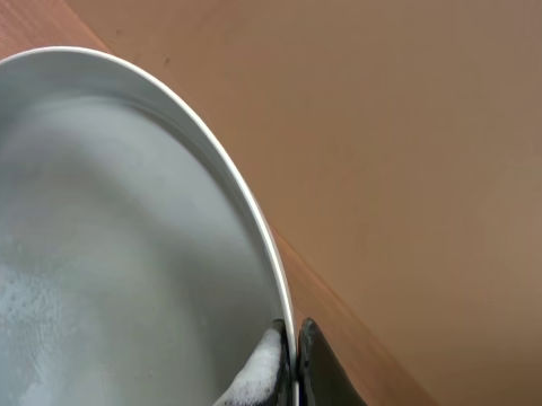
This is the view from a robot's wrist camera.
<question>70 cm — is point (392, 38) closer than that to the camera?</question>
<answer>yes</answer>
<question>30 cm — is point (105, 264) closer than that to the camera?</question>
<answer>yes</answer>
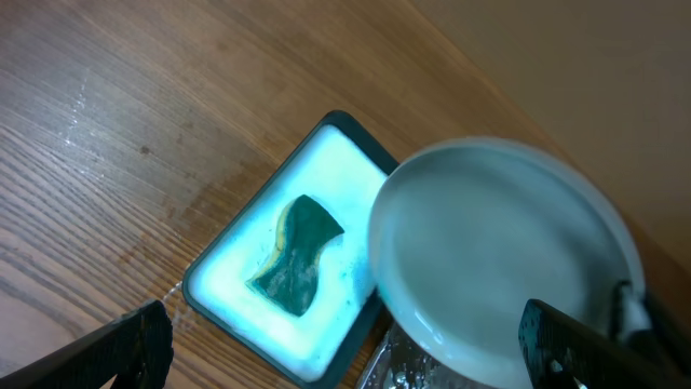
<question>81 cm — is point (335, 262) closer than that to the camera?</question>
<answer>yes</answer>
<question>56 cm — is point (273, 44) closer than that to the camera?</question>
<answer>yes</answer>
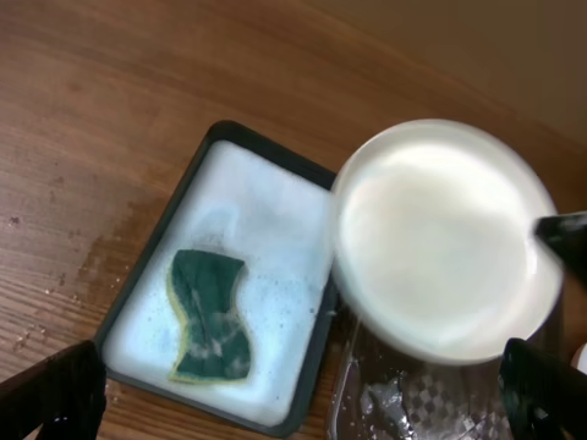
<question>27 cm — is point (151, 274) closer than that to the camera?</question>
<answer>no</answer>
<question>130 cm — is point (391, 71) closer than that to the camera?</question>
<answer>yes</answer>
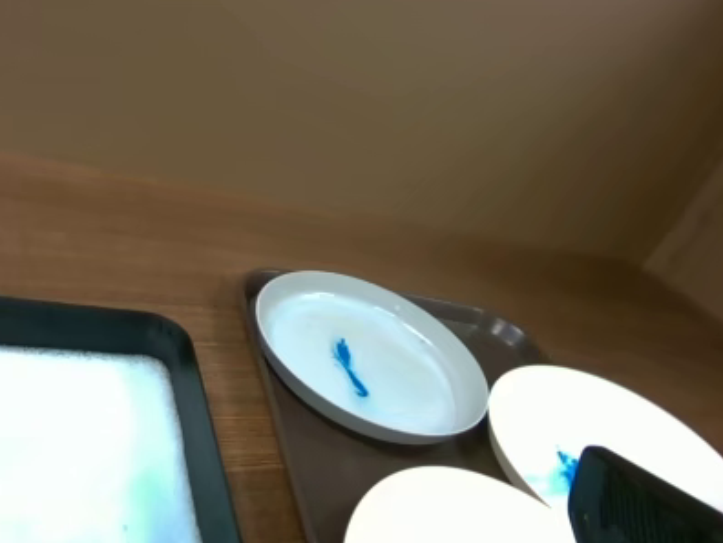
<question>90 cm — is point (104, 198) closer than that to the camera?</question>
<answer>yes</answer>
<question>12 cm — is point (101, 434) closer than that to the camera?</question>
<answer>no</answer>
